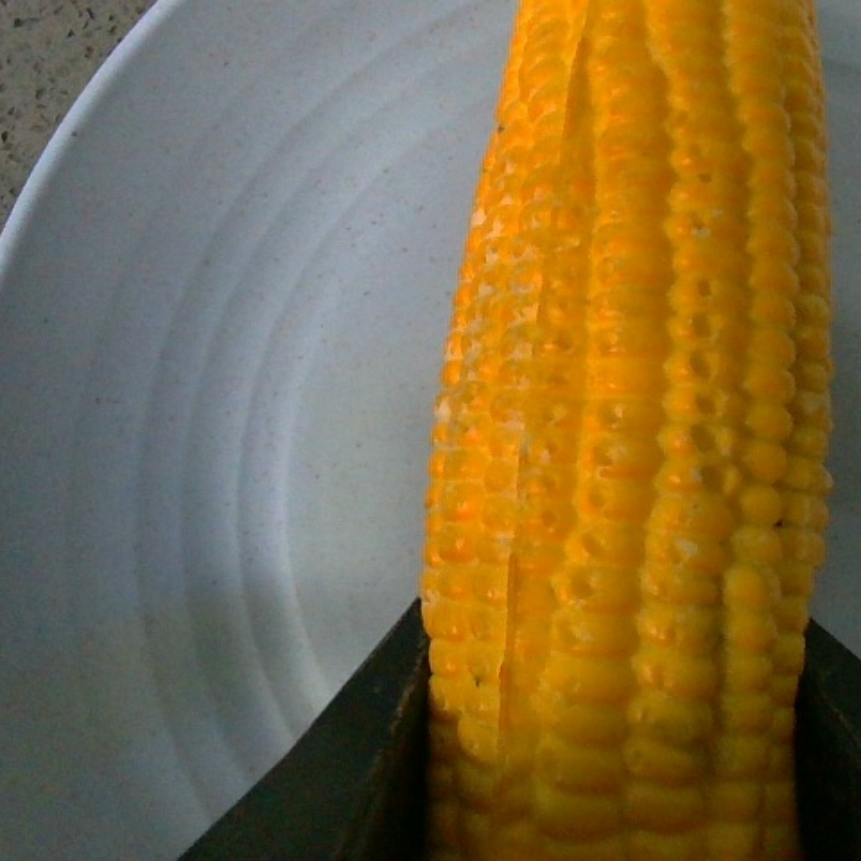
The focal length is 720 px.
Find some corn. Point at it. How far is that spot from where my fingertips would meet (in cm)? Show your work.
Where the fingertips would meet: pixel (592, 599), depth ~ 10.0 cm
Corn: pixel (626, 512), depth ~ 6.9 cm
Forward = object depth - fingertip depth = 6.9 - 10.0 = -3.1 cm
Right of the fingertips ~ 0.1 cm
Down from the fingertips ~ -1.5 cm
Straight-line distance = sqrt(forward**2 + right**2 + down**2) = sqrt((-3.1)**2 + 0.1**2 + (-1.5)**2) = 3.4 cm
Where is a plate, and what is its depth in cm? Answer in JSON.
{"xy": [210, 318], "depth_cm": 11.9}
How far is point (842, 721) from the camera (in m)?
0.071
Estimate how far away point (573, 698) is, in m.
0.066
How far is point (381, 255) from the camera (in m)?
0.125
